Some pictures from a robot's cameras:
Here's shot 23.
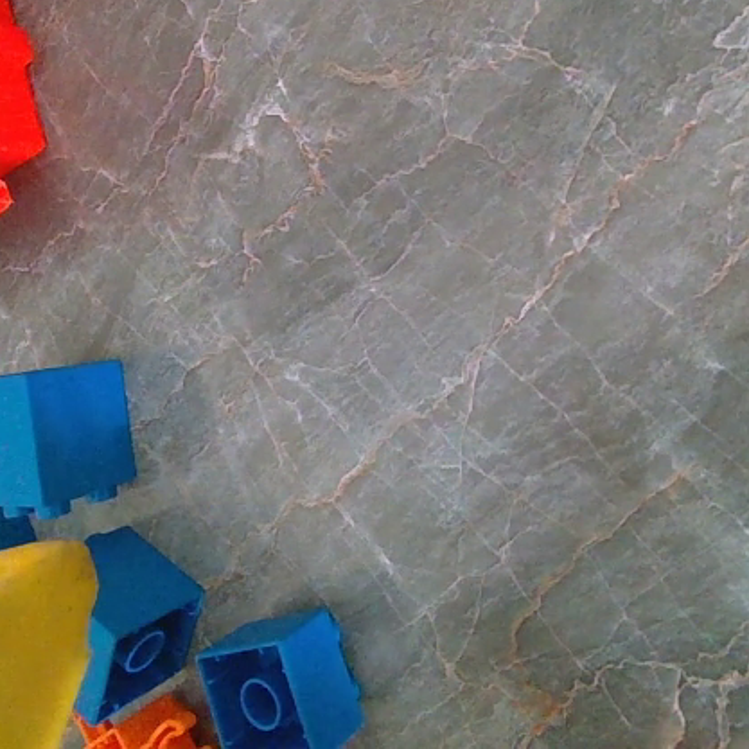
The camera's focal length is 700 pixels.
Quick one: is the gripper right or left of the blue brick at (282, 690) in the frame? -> Right.
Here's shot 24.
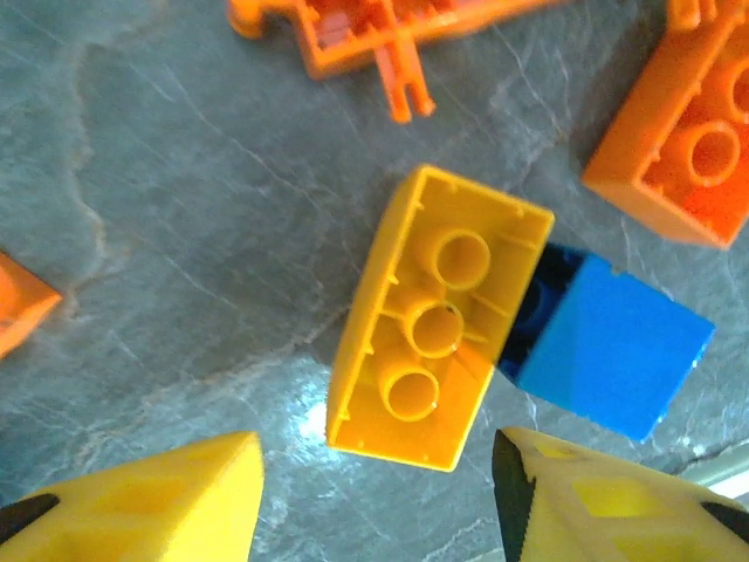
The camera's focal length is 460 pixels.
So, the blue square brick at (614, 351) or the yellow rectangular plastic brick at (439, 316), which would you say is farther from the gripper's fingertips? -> The blue square brick.
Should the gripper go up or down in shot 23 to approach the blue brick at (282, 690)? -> Down.
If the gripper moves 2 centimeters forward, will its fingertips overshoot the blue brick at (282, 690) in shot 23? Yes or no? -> No.
